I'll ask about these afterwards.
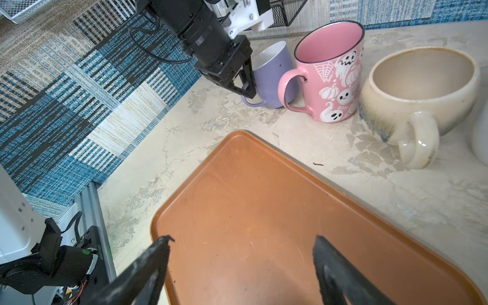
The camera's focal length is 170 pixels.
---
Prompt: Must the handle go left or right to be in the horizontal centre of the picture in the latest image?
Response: left

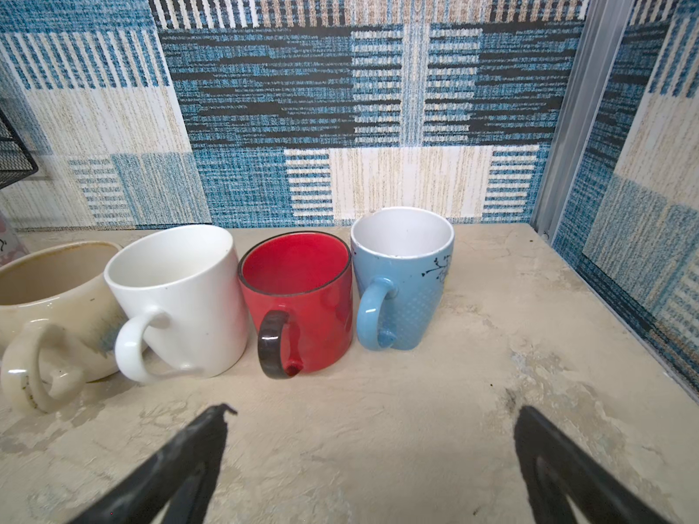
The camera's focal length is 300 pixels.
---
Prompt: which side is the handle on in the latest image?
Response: left

